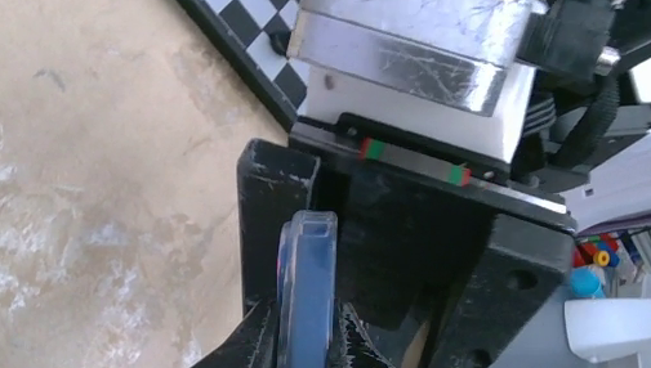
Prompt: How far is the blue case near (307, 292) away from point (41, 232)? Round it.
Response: 28 centimetres

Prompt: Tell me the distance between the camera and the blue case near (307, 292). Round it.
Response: 12 centimetres

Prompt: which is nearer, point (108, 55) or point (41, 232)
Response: point (41, 232)

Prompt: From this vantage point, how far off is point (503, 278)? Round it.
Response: 15 centimetres

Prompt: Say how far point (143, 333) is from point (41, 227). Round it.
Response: 9 centimetres

